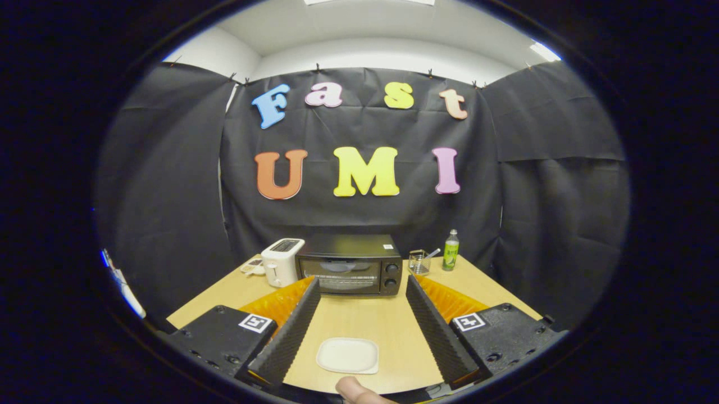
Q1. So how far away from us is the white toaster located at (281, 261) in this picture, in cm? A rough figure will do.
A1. 53 cm, roughly.

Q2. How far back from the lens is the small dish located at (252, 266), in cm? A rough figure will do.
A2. Its depth is about 65 cm.

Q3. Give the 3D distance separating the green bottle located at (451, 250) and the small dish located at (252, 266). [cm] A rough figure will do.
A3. About 84 cm.

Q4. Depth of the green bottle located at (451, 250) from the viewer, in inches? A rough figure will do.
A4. Roughly 27 in from the viewpoint.

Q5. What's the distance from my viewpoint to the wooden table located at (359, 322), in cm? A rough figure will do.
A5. Depth: 39 cm.

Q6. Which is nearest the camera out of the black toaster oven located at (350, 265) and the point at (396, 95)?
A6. Pretty sure it's the black toaster oven located at (350, 265).

